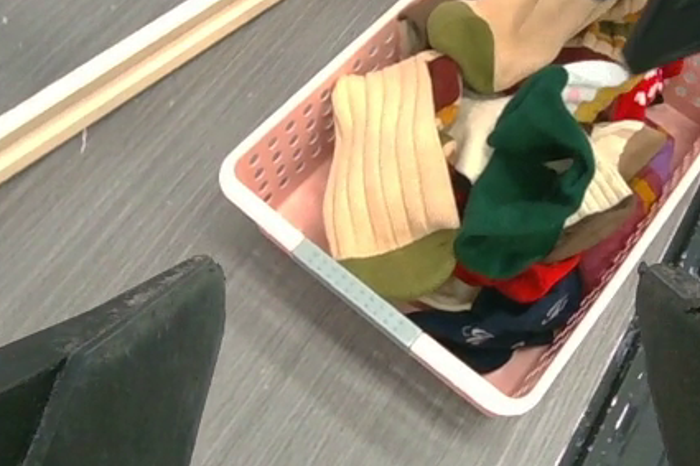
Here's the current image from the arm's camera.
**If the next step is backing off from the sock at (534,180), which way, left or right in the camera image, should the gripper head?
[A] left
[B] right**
[A] left

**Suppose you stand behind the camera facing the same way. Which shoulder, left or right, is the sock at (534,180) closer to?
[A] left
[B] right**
[B] right

